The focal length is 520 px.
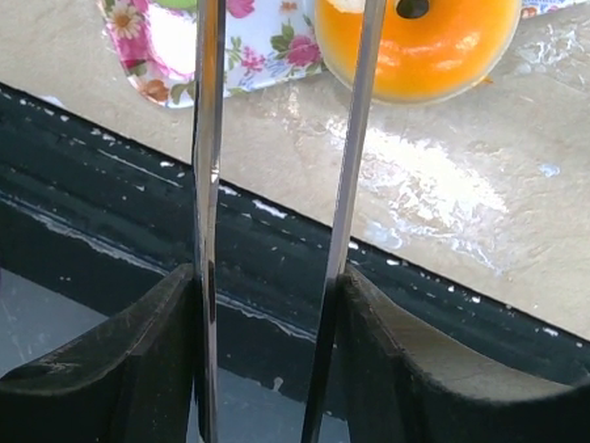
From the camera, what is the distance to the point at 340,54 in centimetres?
18.3

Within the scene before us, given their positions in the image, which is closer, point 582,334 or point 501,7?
point 501,7

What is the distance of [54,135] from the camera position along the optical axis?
264 mm

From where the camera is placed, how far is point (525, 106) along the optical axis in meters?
0.226

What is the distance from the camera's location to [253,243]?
0.896ft

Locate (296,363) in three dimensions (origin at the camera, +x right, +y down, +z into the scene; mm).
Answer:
(1, 82, 299)

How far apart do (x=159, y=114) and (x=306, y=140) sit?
0.074m

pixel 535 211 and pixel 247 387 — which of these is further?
pixel 247 387

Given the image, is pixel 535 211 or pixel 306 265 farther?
pixel 306 265

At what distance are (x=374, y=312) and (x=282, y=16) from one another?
158 mm

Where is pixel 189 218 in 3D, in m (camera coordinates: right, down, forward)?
(-0.056, -0.002, 0.272)

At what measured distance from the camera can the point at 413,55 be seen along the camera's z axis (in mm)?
177

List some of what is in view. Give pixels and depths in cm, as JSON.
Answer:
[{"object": "orange donut", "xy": [432, 11], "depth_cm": 17.6}, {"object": "floral tray", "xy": [264, 38], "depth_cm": 22.6}, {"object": "black table rail", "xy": [39, 193], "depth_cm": 27.9}]

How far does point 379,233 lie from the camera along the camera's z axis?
26.4 cm

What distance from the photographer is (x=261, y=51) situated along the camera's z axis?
22.9 cm

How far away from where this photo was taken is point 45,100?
0.258 metres

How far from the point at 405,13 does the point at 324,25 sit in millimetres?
28

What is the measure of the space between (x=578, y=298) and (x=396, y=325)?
8.11 inches
